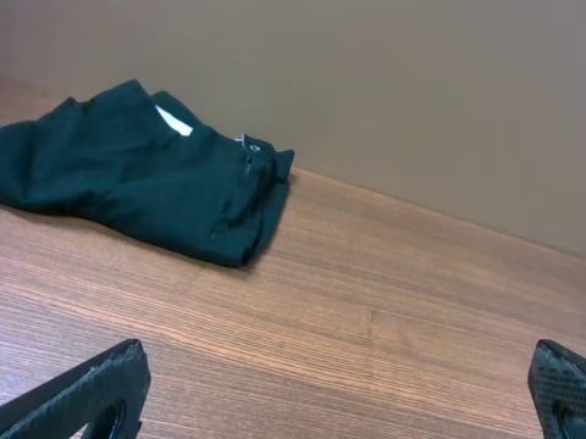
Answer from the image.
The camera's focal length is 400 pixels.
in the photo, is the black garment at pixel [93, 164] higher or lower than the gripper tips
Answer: higher
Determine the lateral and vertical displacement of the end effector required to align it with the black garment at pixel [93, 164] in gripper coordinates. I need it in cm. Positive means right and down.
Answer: (-25.0, 5.0)
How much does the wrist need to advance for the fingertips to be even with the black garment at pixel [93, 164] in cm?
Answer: 30.7
